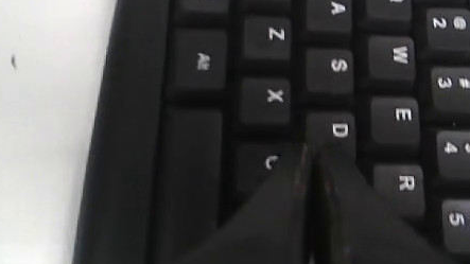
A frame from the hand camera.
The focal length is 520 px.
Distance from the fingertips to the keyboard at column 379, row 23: 65 mm.
